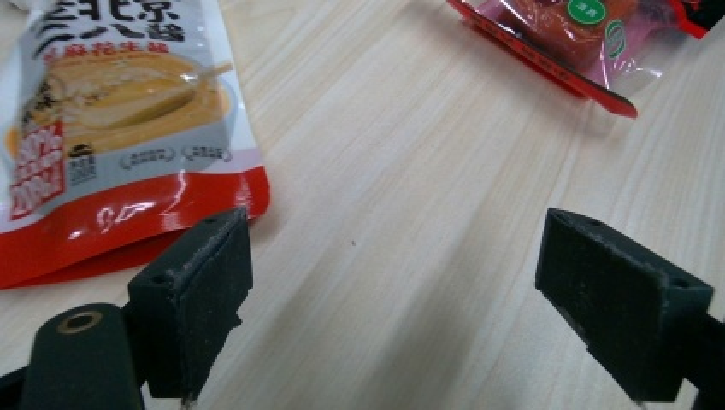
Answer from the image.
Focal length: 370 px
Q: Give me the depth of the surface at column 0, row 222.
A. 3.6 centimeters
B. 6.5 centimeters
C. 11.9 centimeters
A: C
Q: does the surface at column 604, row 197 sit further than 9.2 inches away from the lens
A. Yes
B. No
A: B
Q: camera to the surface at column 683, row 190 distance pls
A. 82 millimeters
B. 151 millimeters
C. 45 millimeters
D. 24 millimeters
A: B
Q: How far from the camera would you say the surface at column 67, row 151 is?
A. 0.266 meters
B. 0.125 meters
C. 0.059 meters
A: B
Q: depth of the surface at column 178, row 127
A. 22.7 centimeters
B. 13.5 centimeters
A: B
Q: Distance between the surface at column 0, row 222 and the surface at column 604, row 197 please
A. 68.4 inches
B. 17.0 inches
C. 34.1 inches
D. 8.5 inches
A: D
